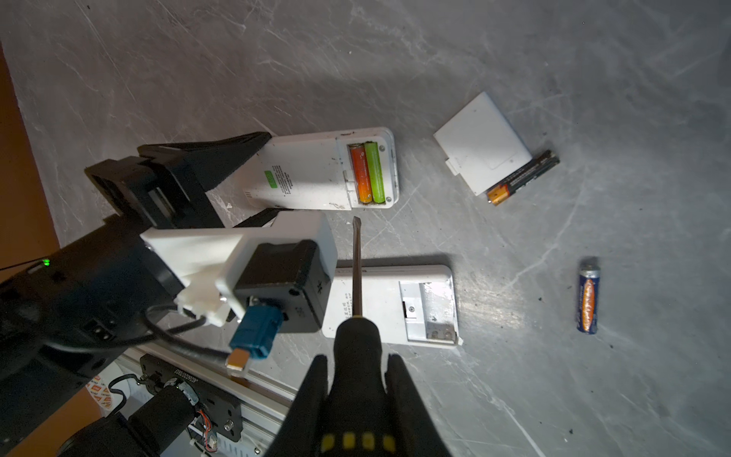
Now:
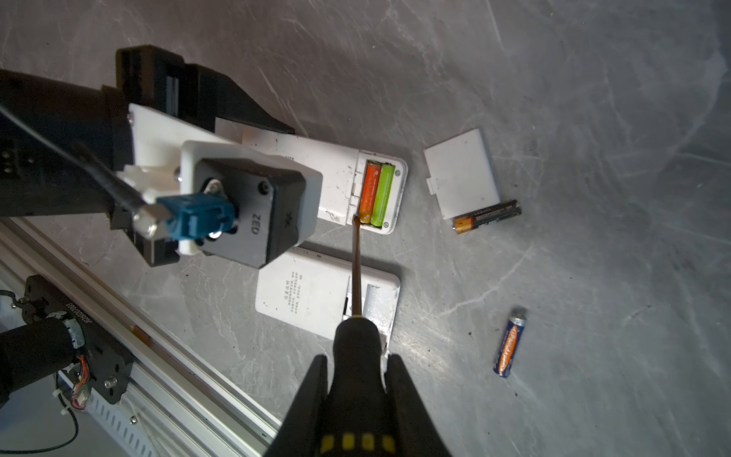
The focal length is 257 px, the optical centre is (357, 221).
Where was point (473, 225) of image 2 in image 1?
[510, 192]
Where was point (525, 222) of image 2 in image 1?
[568, 168]
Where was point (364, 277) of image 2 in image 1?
[414, 277]
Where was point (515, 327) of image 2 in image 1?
[589, 280]
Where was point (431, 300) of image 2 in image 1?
[488, 278]
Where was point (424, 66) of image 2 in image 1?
[407, 50]
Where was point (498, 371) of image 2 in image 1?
[583, 330]
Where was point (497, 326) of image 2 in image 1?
[568, 284]
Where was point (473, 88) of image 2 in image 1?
[465, 51]
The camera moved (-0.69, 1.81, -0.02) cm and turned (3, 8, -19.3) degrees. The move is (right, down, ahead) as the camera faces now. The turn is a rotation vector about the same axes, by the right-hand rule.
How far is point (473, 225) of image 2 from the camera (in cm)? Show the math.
Same point in image 1: (510, 192)
Lens distortion: small
Without the rotation = (510, 192) rotated by (-3, -8, 19.3) degrees = (464, 250)
Parallax in y = 250 - 225 = 25 px
Pixels from centre = 250 - 221 = 29 px
Depth = (focal length * move down - pixels from centre * move ahead) / parallax = (257 * 1.81 - 29 * (-0.02)) / 25 = (465.17 - (-0.58)) / 25 = 465.75 / 25 = 18.6 cm
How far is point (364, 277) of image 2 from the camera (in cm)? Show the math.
Same point in image 1: (414, 277)
Lens distortion: small
Without the rotation = (414, 277) rotated by (-3, -8, 19.3) degrees = (355, 300)
Parallax in y = 300 - 277 = 23 px
Pixels from centre = 300 - 221 = 79 px
Depth = (focal length * move down - pixels from centre * move ahead) / parallax = (257 * 1.81 - 79 * (-0.02)) / 23 = (465.17 - (-1.58)) / 23 = 466.75 / 23 = 20.3 cm
